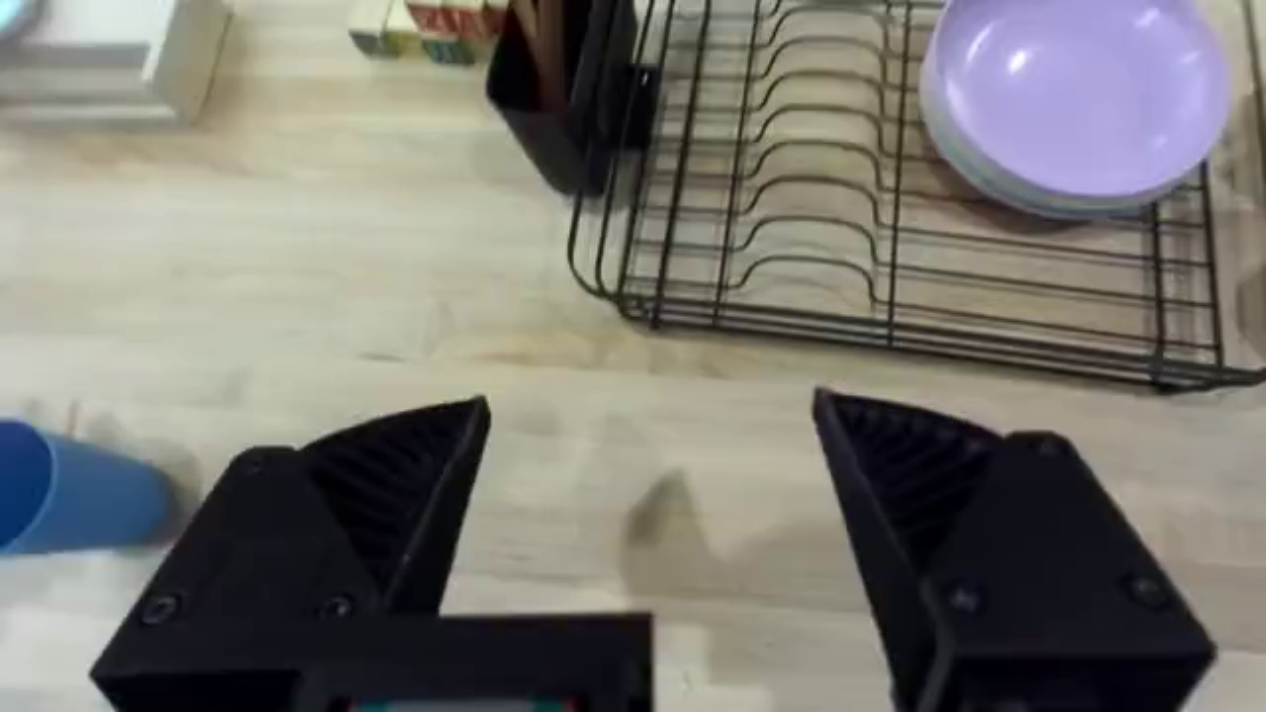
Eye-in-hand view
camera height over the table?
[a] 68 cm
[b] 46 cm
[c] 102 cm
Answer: [b]
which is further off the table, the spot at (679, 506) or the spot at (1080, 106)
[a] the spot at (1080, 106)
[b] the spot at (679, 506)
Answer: [a]
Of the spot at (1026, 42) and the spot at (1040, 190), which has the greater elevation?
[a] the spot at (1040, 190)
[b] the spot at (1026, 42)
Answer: [a]
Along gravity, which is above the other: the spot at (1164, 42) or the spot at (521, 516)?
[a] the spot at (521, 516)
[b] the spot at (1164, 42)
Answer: [b]
